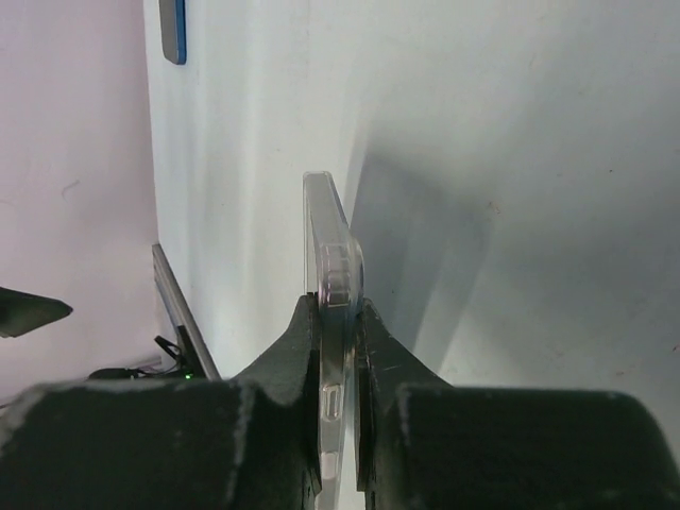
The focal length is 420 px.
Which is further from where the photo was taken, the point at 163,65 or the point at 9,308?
the point at 163,65

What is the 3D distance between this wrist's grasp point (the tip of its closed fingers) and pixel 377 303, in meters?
0.045

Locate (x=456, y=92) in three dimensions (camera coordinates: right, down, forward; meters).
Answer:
(0.037, -0.054, 0.136)

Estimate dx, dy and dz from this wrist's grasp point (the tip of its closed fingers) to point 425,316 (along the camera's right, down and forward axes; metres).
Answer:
(0.033, 0.006, 0.016)

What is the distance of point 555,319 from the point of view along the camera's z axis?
11.9 centimetres

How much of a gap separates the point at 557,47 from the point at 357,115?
0.301 ft

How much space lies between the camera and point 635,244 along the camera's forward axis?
98 mm

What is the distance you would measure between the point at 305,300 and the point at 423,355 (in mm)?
61

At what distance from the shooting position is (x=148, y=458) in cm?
3.1

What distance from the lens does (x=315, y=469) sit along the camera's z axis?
61 millimetres

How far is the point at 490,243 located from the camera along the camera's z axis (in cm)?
13.4

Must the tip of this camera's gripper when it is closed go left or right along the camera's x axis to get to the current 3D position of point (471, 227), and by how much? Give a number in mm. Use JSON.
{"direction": "right", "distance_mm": 44}

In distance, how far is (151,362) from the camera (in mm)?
887

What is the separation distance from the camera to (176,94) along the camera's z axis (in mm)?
453

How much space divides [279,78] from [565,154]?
18.1 cm

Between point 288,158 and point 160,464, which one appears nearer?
point 160,464

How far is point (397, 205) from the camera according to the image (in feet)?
0.557

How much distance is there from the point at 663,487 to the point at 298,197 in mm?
226

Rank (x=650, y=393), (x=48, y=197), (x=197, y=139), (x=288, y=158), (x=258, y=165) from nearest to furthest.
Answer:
(x=650, y=393)
(x=288, y=158)
(x=258, y=165)
(x=197, y=139)
(x=48, y=197)

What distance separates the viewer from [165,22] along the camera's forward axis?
41.6 cm

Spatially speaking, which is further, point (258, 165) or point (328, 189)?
point (258, 165)

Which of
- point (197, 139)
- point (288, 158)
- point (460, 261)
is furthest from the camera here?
point (197, 139)

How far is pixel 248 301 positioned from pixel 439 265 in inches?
9.04

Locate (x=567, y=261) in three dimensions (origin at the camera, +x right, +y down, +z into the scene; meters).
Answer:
(0.061, 0.001, 0.113)

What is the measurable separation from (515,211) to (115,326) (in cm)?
84.9

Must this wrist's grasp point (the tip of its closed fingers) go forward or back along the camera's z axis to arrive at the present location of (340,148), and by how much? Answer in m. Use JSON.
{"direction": "forward", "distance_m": 0.049}

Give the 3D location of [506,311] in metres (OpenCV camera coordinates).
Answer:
(0.052, 0.017, 0.132)
